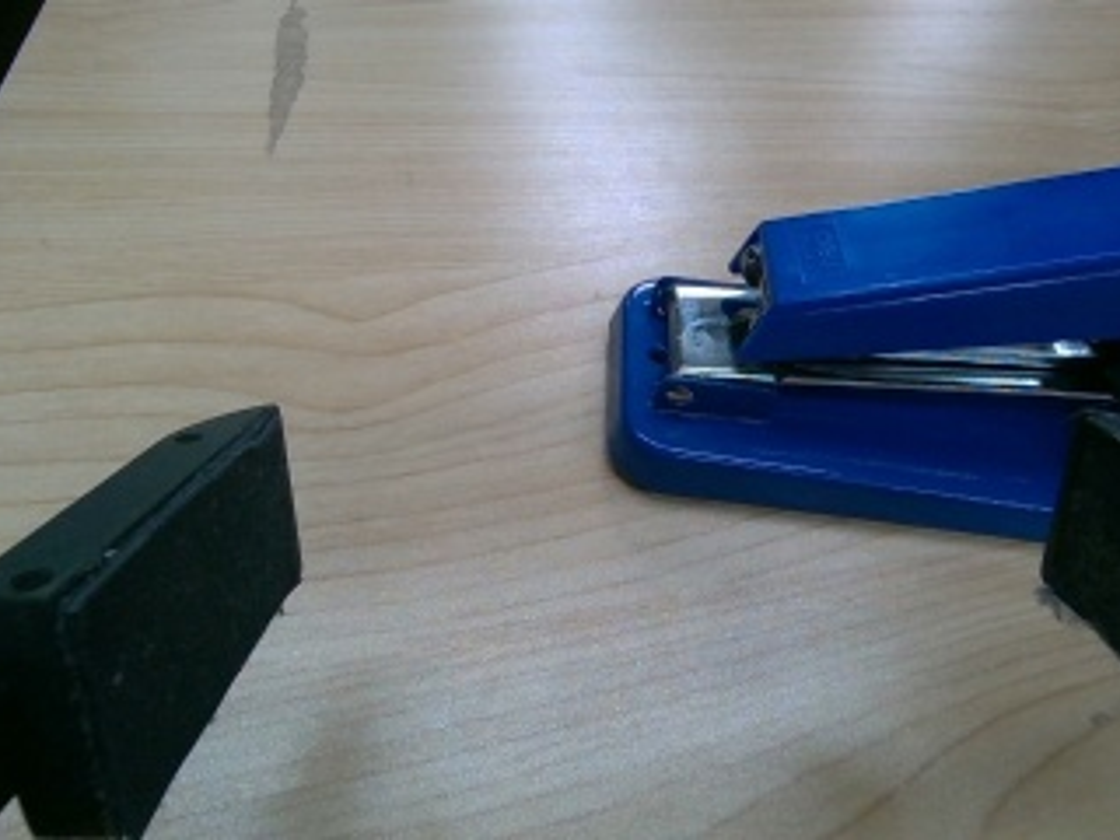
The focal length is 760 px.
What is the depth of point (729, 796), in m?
0.108
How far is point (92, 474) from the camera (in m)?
0.131
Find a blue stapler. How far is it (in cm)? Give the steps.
Location: (866, 383)
Endpoints: (953, 194), (1007, 533)
Size in the image = √((1007 − 953)² + (533 − 194)²) = 343 px
Real size ≈ 6.1 cm
Depth = focal length × real size / size in the image = 760 × 6.1 / 343 = 13.5 cm
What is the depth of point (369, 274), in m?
0.170
